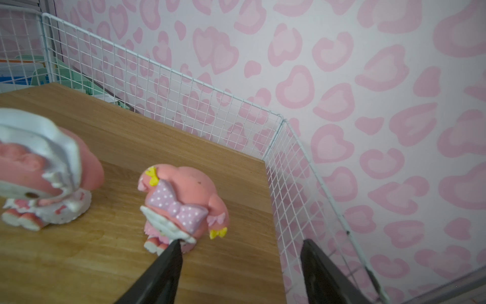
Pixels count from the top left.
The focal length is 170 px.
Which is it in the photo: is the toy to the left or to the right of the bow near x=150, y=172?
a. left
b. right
a

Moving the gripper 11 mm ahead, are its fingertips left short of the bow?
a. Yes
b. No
a

